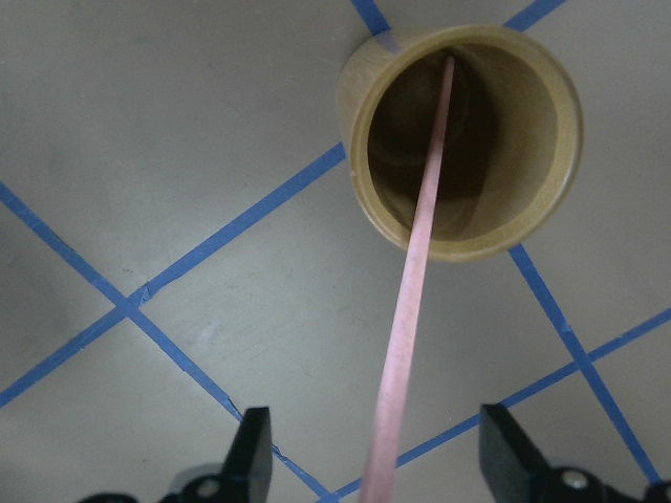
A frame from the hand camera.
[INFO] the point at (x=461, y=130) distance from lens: 275 millimetres.
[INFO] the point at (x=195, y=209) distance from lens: 306 millimetres.
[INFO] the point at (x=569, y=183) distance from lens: 173 millimetres.
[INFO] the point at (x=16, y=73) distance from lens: 268 millimetres.
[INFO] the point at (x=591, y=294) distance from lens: 346 millimetres.
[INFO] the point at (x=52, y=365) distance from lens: 349 millimetres.
